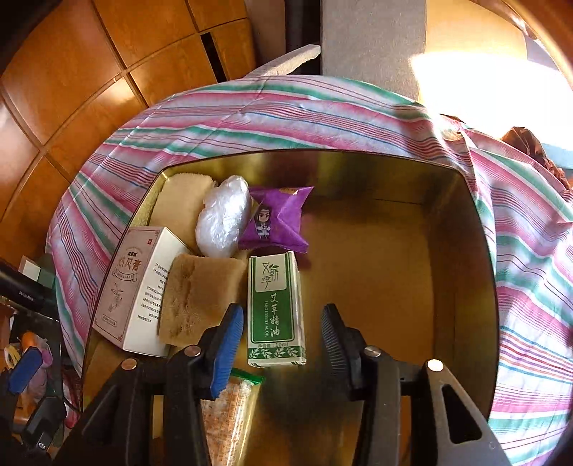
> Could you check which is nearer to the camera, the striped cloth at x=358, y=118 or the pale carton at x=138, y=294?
The pale carton.
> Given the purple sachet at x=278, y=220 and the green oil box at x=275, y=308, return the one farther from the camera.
The purple sachet.
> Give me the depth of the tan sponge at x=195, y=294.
~0.137 m.
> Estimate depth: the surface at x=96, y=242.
~0.243 m.
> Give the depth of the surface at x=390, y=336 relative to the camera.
~0.132 m.
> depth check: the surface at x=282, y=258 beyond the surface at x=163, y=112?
No.
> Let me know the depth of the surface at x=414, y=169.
~0.137 m.
